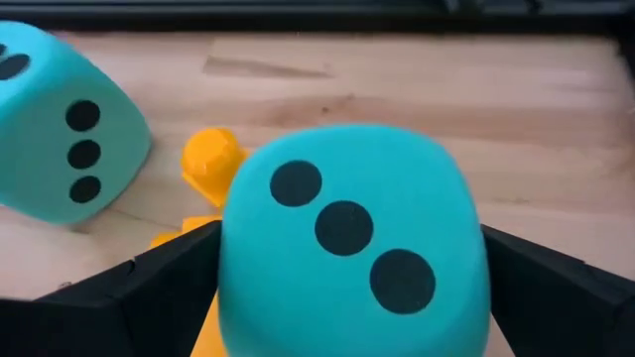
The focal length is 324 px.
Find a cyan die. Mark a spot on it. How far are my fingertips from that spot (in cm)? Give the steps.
Where the fingertips would meet: at (348, 234), depth ≈ 10.9 cm
Cyan die: at (352, 251), depth ≈ 8.6 cm
Ahead = object depth - fingertip depth = 8.6 - 10.9 = -2.3 cm
Right of the fingertips ≈ -0.1 cm
Down from the fingertips ≈ 0.1 cm
Straight-line distance = sqrt(ahead^2 + right^2 + down^2) = sqrt((-2.3)^2 + (-0.1)^2 + 0.1^2) = 2.3 cm
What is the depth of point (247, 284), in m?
0.086
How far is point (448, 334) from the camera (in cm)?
7.8
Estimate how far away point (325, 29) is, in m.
0.259
